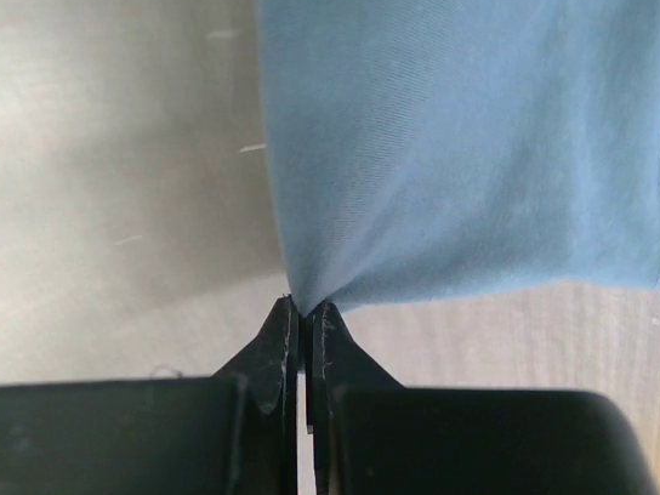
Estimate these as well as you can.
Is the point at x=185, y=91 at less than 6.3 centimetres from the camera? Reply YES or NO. NO
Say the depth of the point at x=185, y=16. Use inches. It's 5.3 inches away.
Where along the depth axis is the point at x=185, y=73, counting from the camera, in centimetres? Looks like 13.9 centimetres.
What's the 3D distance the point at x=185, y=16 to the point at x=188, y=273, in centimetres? approx 8.0 centimetres
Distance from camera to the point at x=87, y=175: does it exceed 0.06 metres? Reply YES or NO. YES
